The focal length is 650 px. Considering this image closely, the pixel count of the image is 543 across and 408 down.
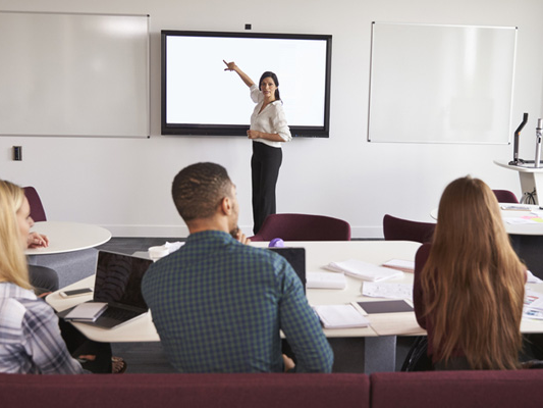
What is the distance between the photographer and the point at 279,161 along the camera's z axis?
6.03m

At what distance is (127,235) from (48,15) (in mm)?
2341

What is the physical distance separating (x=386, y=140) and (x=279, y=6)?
1774 millimetres

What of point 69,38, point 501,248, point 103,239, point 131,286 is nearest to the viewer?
point 501,248

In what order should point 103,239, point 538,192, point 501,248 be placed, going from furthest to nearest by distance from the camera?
point 538,192 > point 103,239 > point 501,248

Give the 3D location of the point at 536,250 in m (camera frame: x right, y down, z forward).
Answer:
(1.66, 0.29, 3.98)

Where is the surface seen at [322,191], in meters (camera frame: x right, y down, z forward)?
(0.55, -0.14, 6.89)

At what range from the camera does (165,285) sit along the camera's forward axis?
170cm

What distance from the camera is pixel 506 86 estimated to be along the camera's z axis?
6.82 metres

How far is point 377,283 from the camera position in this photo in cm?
267

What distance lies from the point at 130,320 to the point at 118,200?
4.75 m

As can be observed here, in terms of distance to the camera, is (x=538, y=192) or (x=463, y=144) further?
(x=463, y=144)

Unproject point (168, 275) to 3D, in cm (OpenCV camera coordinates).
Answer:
(-27, 19, 170)

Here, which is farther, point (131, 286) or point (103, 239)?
point (103, 239)

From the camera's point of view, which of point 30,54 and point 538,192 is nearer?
point 538,192

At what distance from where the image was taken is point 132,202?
6.84m

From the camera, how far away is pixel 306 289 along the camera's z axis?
254 cm

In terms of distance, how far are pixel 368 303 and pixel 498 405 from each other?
891 mm

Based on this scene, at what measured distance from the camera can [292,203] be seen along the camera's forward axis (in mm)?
6895

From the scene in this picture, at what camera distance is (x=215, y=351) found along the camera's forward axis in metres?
1.70

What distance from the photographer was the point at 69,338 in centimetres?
274

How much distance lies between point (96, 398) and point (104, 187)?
5.50m

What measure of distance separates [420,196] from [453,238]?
5143 millimetres
